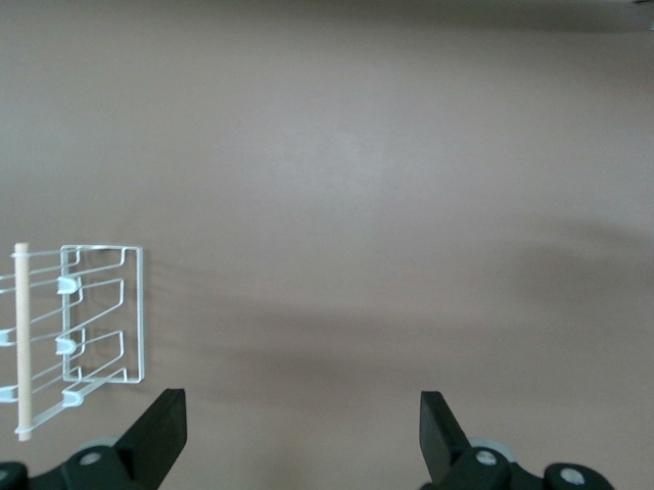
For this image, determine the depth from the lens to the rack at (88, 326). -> 658 mm.
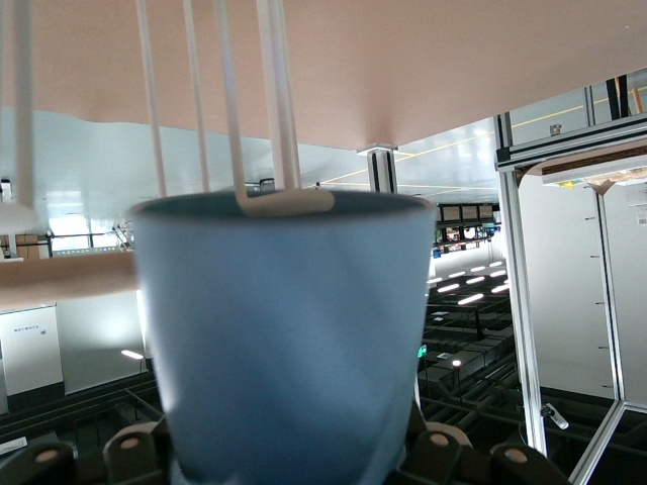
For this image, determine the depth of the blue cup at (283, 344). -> 74 mm.
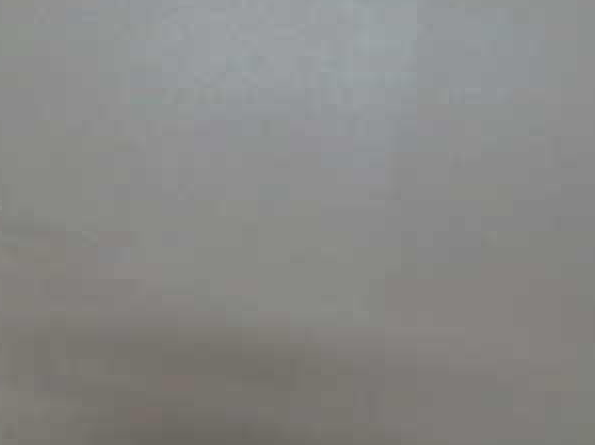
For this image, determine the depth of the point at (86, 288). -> 622 mm.
